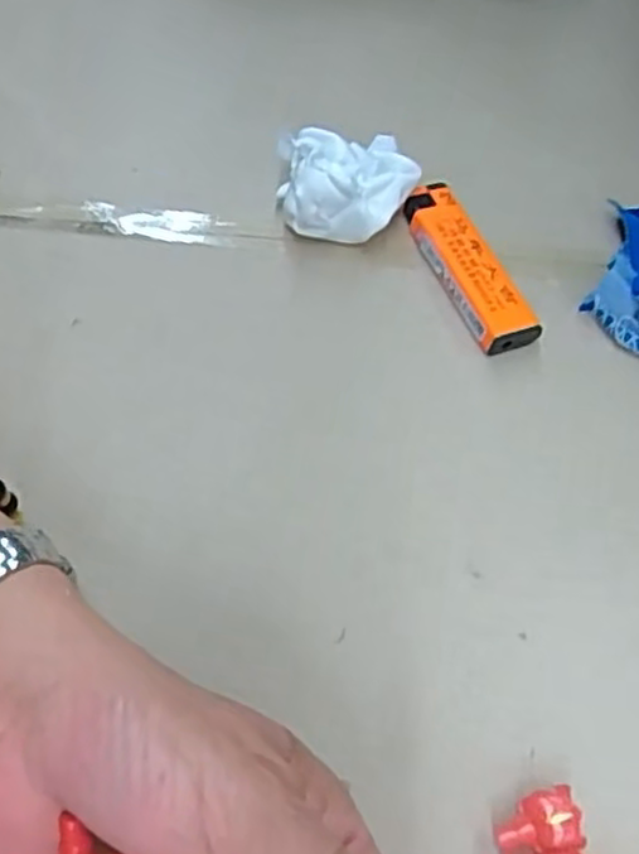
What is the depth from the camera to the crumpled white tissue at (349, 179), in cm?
36.0
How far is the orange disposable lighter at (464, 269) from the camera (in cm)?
35.3
